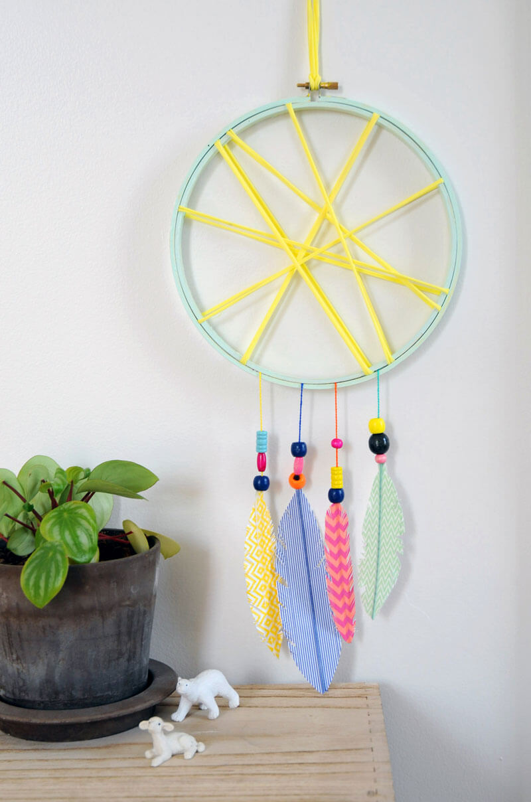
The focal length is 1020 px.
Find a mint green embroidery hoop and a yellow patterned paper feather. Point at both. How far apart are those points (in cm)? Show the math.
Mint green embroidery hoop: at (355, 111), depth ≈ 79.1 cm
Yellow patterned paper feather: at (263, 574), depth ≈ 81.4 cm
Difference across the image ≈ 37.0 cm
Depth difference = 81.4 - 79.1 = 2.3 cm
Total distance = √(difference across the image² + depth difference²) = √(37.0² + 2.3²) = 37.1 cm
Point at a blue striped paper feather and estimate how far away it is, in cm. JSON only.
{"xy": [306, 594], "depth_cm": 81.5}
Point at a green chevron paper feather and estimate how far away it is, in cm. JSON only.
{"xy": [380, 543], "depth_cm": 80.9}
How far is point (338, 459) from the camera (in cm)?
82.3
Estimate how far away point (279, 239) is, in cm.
79.8
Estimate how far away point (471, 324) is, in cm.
81.1
